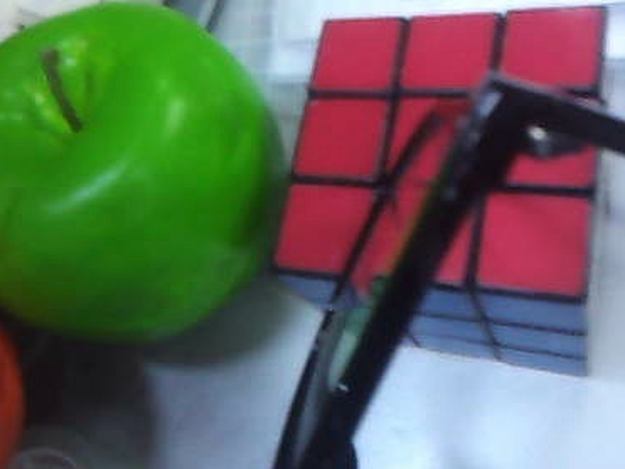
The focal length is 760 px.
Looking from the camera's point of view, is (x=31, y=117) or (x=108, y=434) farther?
(x=108, y=434)

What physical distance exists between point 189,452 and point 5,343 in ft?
0.17

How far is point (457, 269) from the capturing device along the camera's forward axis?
13.0cm

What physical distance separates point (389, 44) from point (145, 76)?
0.05 metres

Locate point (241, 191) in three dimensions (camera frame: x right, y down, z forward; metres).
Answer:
(-0.016, -0.009, 0.167)

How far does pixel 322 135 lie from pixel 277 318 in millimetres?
67

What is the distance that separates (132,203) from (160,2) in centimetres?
10.7

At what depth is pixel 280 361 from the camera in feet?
0.65

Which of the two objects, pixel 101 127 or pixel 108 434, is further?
pixel 108 434

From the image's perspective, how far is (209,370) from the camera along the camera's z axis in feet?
0.67

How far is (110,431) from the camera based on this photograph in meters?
0.20

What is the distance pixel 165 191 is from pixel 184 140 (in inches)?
0.44

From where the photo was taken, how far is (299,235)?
0.471 feet

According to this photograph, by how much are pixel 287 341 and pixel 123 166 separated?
0.222 feet

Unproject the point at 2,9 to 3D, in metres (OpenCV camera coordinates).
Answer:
(-0.091, -0.066, 0.224)

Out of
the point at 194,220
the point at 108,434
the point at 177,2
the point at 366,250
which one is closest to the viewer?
the point at 366,250

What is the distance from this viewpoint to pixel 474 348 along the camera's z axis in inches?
6.70

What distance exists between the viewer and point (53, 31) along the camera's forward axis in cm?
17.3

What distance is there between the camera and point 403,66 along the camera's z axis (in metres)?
0.15

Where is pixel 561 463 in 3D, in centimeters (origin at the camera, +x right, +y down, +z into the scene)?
(5.4, 4.9, 16.7)

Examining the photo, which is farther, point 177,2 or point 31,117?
point 177,2

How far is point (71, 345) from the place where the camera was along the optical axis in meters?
0.22

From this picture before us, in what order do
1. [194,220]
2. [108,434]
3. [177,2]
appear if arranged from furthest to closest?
[177,2] → [108,434] → [194,220]
